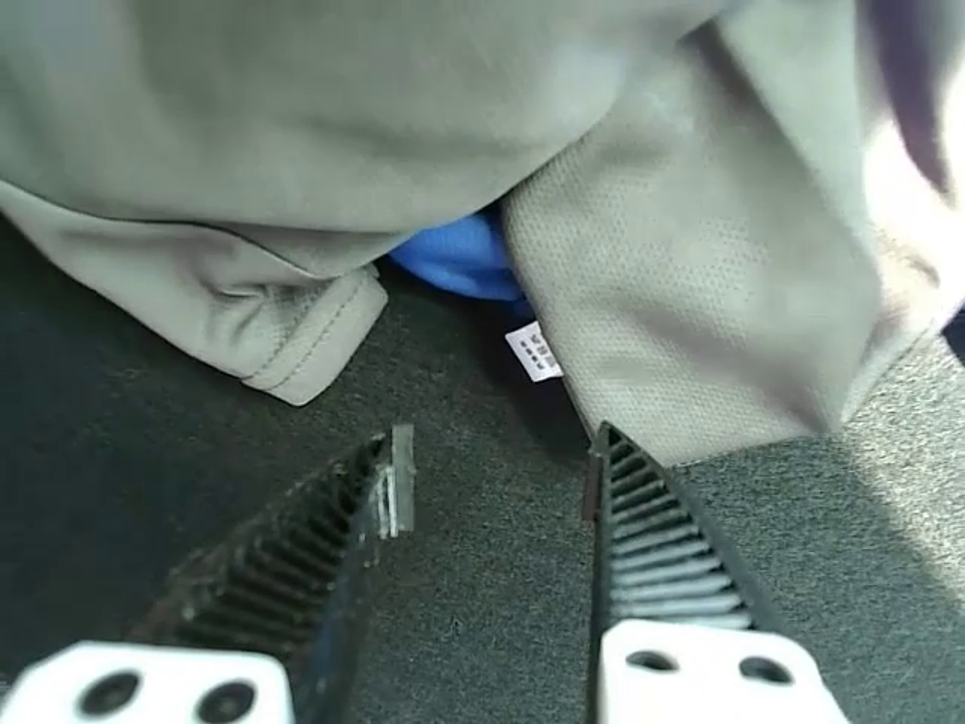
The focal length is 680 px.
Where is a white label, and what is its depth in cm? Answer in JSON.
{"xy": [533, 349], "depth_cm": 17.2}
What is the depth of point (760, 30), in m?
0.138
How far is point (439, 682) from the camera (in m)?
0.211
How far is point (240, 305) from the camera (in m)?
0.165
